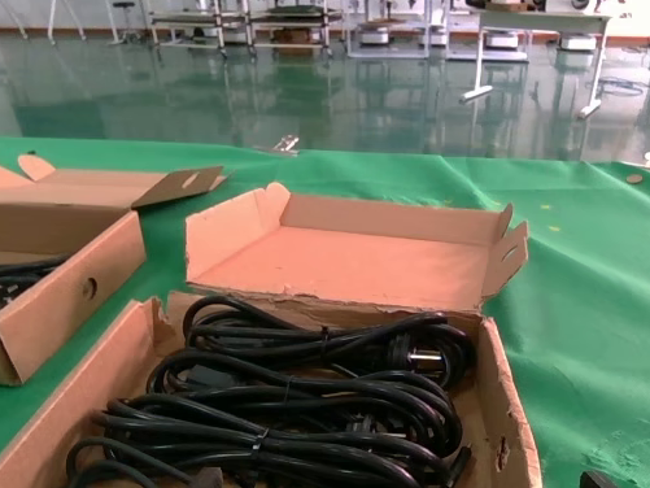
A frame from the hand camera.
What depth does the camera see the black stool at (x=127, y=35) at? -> Approx. 196.1 inches
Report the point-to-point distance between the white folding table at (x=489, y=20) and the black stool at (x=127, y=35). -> Approx. 155.6 inches
